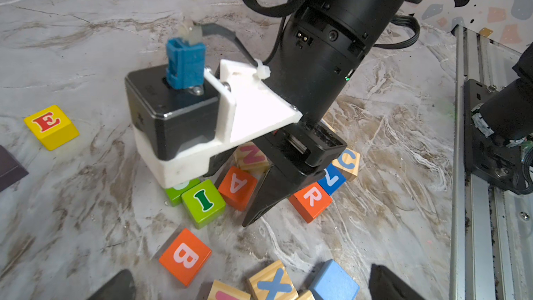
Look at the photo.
Q: remaining end effector advance to the blue block in cm? Number only.
A: 6.0
Q: Before grasping the blue block, should you move the gripper right? Answer yes or no.
A: Yes
Q: In the wrist-mounted camera's picture, how far above or below the tool's aim does the blue block appear in cm? Number only. Use signs: + is down.
A: +9.4
